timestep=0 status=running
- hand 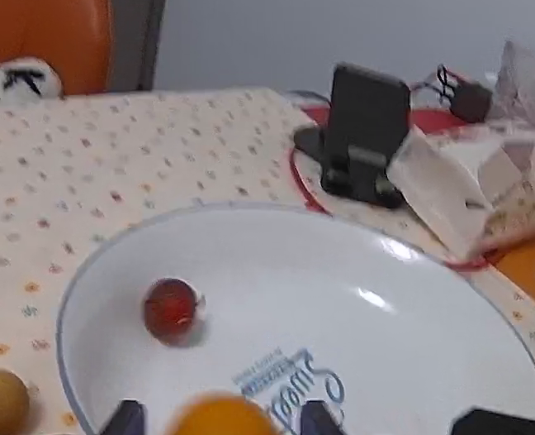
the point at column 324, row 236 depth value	32.1cm
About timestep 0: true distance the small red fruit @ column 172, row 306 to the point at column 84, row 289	3.8cm
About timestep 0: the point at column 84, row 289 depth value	23.9cm
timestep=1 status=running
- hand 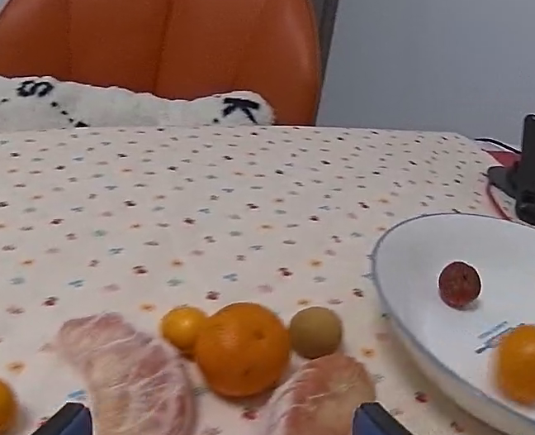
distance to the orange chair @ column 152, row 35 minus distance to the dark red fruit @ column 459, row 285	50.8cm
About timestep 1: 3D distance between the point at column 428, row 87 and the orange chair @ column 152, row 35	85.1cm
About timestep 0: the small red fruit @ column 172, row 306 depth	25.4cm
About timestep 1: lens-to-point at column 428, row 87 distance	148.8cm
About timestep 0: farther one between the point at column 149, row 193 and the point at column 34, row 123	the point at column 34, row 123
